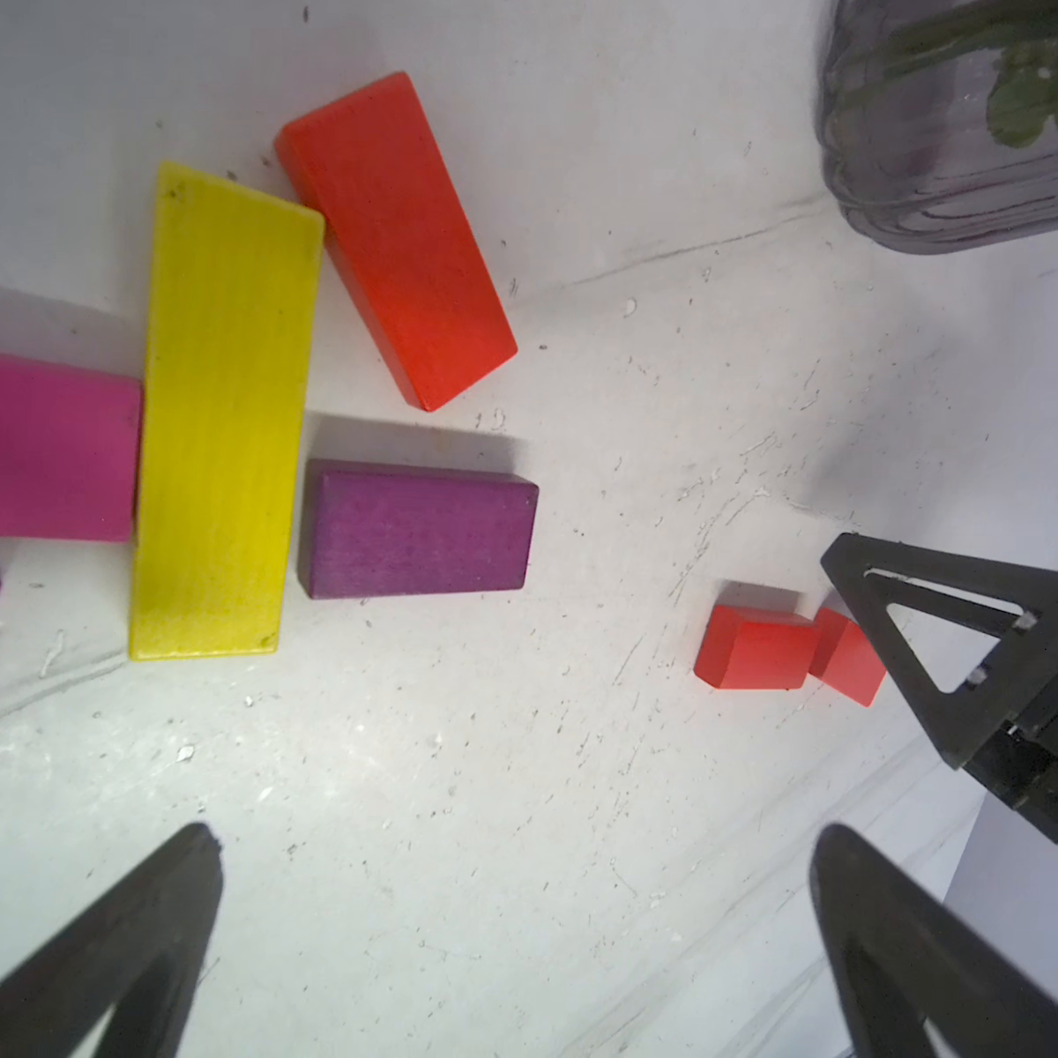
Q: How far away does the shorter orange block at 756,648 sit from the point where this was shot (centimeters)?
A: Roughly 23.8 centimeters.
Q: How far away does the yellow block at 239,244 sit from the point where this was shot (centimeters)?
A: Roughly 11.2 centimeters.
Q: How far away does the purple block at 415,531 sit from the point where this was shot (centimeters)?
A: Roughly 14.6 centimeters.
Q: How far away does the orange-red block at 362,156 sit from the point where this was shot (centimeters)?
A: Roughly 11.9 centimeters.
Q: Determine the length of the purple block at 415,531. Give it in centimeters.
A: My estimate is 5.7 centimeters.
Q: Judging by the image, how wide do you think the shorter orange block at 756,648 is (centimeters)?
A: About 3.1 centimeters, judging by the image.
